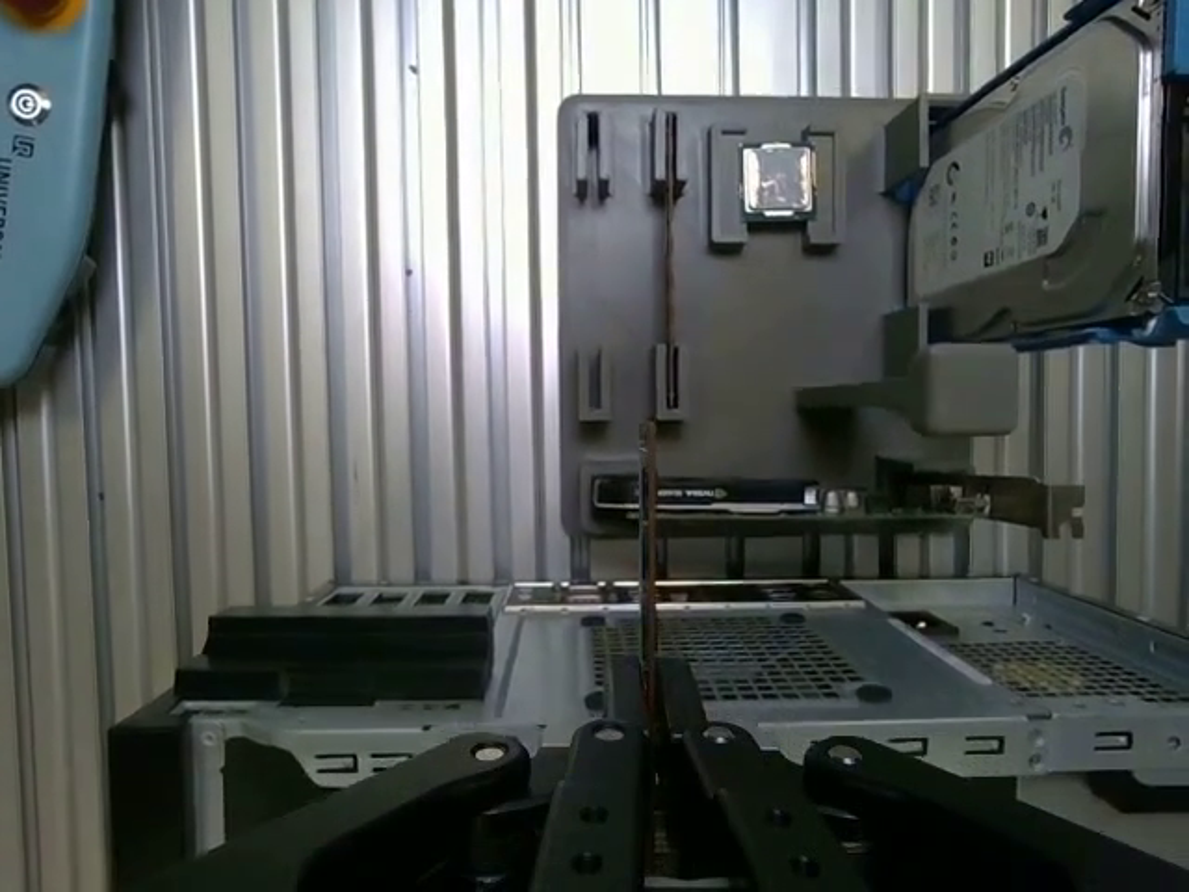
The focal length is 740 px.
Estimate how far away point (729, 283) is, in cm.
35.7
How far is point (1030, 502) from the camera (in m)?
0.260
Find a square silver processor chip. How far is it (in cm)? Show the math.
Location: (777, 168)
Edge pixels: (777, 144), (777, 220)
Size in pixels = 220 − 144 = 76 px
Physical size ≈ 3.5 cm
Distance = focal length × physical size ÷ size in pixels = 740 × 3.5 ÷ 76 = 34.1 cm
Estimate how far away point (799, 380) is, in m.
0.360
